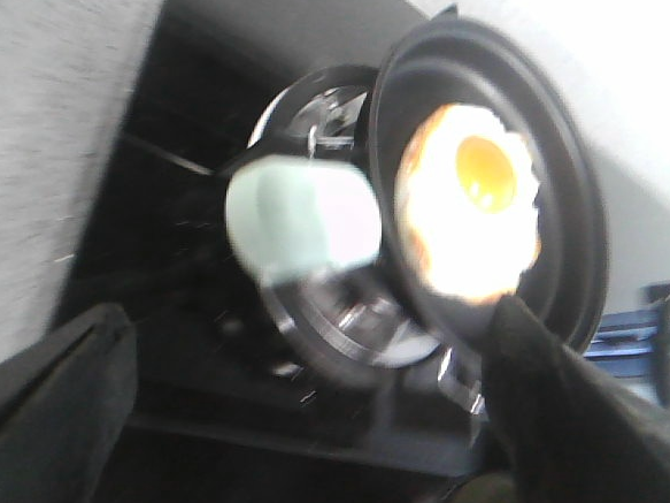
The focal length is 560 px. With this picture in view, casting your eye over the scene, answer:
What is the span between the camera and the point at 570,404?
3.21 inches

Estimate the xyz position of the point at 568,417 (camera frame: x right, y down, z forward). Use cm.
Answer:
(3.3, 2.3, 8.2)

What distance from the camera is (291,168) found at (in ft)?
0.504

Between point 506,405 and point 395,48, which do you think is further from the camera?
point 395,48

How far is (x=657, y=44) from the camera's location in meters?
0.502

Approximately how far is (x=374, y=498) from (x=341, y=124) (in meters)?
0.192

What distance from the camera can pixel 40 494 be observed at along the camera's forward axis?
0.250 feet

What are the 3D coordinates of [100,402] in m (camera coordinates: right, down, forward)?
(-0.037, 0.024, 0.091)

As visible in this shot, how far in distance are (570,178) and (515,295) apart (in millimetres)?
75

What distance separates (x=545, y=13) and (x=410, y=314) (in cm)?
38.6

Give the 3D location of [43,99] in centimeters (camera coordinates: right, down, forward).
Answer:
(-11.8, -6.1, 22.6)

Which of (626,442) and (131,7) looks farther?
(131,7)

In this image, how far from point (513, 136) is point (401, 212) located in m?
0.101

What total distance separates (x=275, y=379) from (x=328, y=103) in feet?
0.471

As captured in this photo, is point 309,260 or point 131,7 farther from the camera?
point 131,7

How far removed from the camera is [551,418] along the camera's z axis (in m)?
0.085

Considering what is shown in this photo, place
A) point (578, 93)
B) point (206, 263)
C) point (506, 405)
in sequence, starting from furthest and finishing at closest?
point (578, 93) → point (206, 263) → point (506, 405)

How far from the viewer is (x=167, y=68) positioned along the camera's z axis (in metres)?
0.261

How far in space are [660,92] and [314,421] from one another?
499 mm

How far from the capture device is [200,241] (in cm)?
25.5

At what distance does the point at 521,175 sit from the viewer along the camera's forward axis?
29.5cm

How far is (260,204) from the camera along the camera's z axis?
5.52 inches

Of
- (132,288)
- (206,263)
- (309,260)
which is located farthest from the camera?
(206,263)
